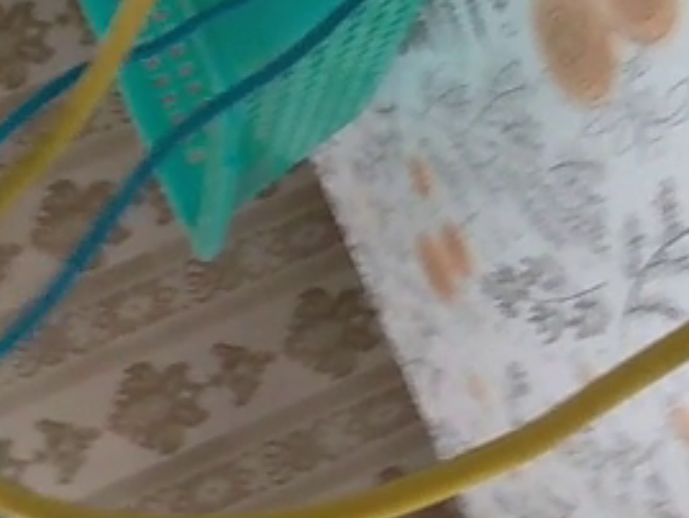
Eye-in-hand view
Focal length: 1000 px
- Which of the point at (608,234) and the point at (98,280) is the camera farther from?
- The point at (98,280).
- Is it the point at (582,457) or the point at (216,309) that's closer to the camera?
- The point at (582,457).
- In three-dimensional space, how far apart are the point at (216,309) and the point at (434,121) (centimeters)?
- 32.3 cm.
- Compute the depth of the point at (283,314) in camera coordinates. Give it in centimeters.
- 72.4 cm.
